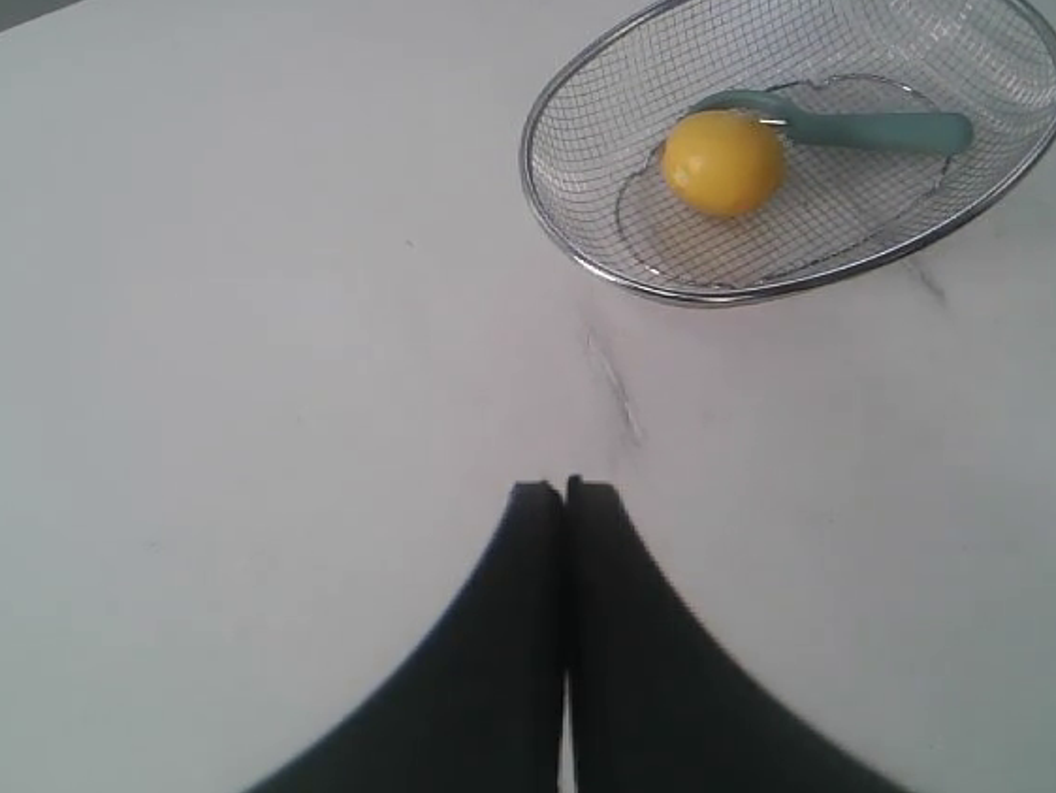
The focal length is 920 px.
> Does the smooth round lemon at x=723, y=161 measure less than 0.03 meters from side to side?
nope
